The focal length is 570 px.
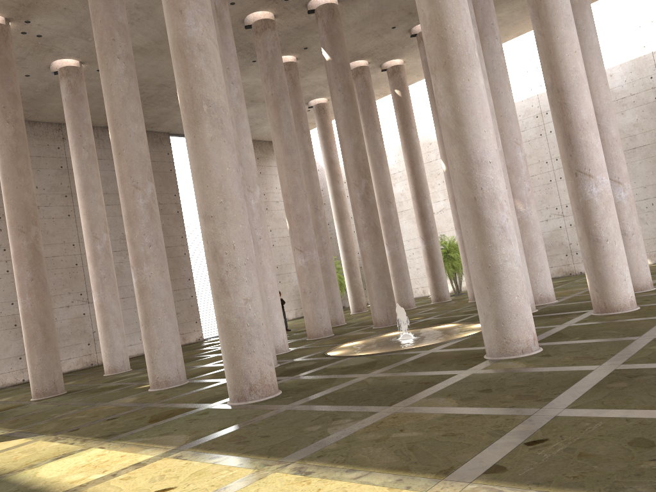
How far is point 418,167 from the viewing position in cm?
2406

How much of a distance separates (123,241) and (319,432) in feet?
70.8

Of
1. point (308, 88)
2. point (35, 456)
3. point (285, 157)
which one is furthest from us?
point (308, 88)

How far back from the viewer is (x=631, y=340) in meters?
8.17

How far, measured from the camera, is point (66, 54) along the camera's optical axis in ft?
60.8

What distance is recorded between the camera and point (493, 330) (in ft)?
28.4

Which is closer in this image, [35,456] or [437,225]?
[35,456]

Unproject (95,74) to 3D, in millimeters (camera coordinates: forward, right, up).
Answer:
(20422, -8348, 6160)

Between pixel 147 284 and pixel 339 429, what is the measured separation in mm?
7534

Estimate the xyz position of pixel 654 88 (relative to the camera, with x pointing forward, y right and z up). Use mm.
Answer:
(22352, 12842, 6213)

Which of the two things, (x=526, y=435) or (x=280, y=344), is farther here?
(x=280, y=344)

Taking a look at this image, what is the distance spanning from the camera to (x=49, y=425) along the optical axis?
10.2 meters

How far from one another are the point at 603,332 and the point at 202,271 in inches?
878

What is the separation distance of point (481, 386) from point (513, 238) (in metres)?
2.69

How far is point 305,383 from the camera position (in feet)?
31.6

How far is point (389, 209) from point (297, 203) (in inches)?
259

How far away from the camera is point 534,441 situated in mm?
4673

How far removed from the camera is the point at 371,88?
78.1 ft

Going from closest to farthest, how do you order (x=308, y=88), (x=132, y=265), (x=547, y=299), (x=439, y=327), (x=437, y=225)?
(x=132, y=265) < (x=439, y=327) < (x=547, y=299) < (x=308, y=88) < (x=437, y=225)

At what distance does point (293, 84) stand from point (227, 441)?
1741cm

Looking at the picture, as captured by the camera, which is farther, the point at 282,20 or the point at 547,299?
the point at 282,20

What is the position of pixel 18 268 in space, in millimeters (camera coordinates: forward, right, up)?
(15081, -8223, -604)

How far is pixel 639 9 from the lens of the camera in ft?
73.9
